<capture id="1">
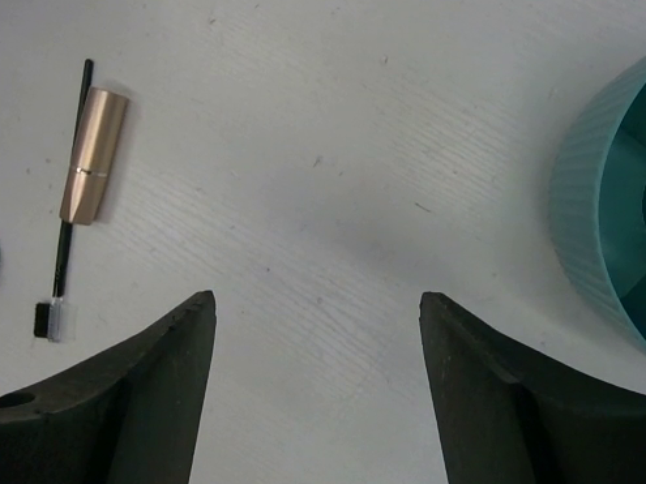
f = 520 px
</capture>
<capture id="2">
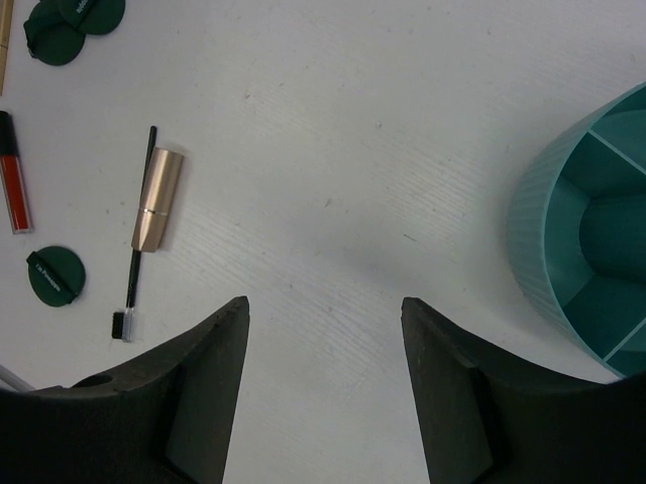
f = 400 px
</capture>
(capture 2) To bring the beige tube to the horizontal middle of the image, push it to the right.
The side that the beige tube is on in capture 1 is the left.
